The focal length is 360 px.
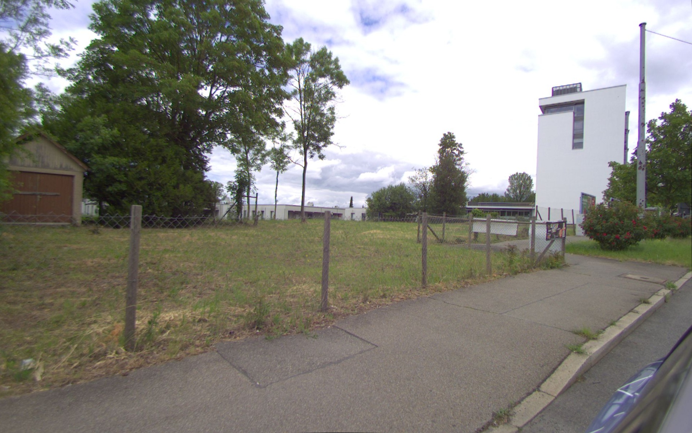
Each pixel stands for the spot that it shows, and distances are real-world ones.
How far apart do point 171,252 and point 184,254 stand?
1.50 ft

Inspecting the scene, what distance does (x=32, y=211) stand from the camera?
14435 mm

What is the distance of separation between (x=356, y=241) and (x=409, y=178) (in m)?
45.9

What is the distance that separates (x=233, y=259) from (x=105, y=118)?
40.4 ft

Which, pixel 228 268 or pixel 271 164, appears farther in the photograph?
pixel 271 164

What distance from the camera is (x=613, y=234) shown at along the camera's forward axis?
13571 mm

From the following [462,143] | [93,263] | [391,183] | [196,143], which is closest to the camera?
[93,263]

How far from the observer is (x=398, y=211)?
51160mm

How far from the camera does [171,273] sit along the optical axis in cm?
665

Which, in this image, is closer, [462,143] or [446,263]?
[446,263]

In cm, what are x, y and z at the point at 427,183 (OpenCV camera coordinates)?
(1342, -427, 5582)

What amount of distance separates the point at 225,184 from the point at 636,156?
86.6 feet

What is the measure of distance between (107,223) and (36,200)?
9.04 feet

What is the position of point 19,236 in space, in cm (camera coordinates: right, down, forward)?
(-965, 68, 1073)

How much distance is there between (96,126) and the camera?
15983mm

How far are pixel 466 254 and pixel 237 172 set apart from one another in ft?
56.5

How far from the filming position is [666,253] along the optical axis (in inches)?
500

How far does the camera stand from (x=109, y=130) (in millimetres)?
15927

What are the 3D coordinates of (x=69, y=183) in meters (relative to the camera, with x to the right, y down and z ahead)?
(-11.63, -1.18, 15.27)

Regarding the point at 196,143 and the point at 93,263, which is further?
the point at 196,143

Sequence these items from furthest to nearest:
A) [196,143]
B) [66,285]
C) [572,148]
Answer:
[572,148]
[196,143]
[66,285]

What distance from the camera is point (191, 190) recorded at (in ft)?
61.2

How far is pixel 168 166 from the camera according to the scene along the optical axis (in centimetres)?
1771
